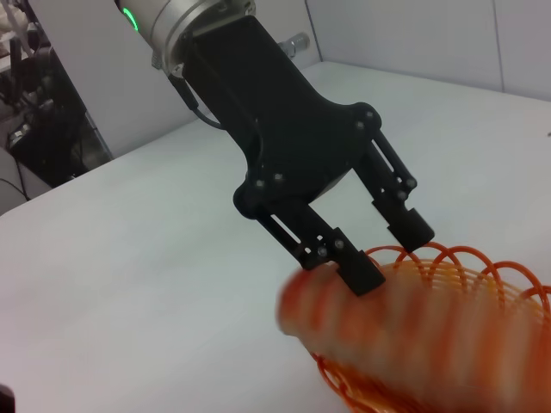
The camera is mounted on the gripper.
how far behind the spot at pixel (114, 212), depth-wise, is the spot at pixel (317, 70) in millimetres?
237
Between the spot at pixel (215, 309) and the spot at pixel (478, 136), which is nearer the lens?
spot at pixel (215, 309)
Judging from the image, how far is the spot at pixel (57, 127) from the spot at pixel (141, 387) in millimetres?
1449
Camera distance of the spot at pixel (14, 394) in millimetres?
428
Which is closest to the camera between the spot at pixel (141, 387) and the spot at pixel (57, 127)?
spot at pixel (141, 387)
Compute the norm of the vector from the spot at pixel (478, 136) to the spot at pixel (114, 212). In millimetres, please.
446
